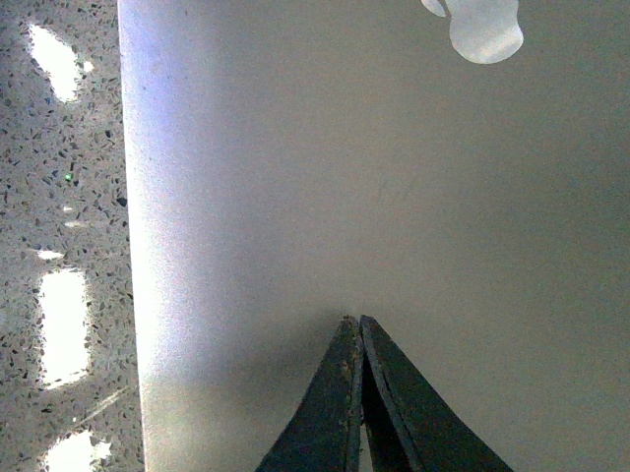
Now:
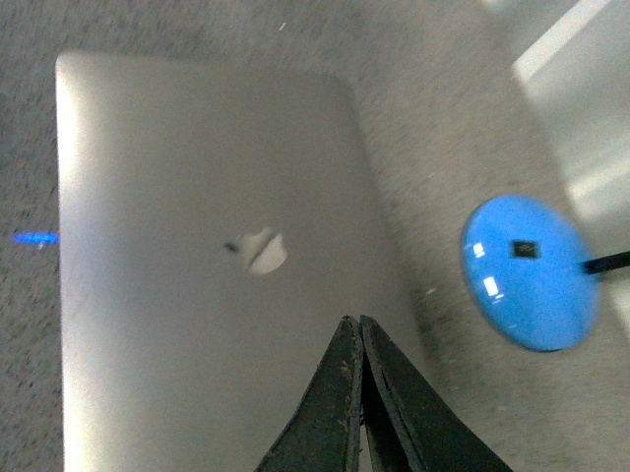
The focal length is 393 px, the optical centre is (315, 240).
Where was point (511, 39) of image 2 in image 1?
out of view
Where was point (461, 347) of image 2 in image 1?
out of view
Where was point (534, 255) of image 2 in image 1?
out of view
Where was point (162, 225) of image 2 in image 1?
out of view
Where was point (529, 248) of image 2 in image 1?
out of view
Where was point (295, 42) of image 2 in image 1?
out of view
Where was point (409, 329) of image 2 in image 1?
out of view
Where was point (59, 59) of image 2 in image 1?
out of view
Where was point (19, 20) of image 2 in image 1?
out of view
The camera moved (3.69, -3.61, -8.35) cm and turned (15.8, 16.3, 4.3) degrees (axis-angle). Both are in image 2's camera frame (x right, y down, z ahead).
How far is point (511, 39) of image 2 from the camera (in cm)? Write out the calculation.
In image 1: out of view, so can't triangulate
Depth by eye ≈ 47.1 cm
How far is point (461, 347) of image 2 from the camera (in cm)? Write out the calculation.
In image 1: out of view, so can't triangulate
Depth by eye ≈ 29.4 cm
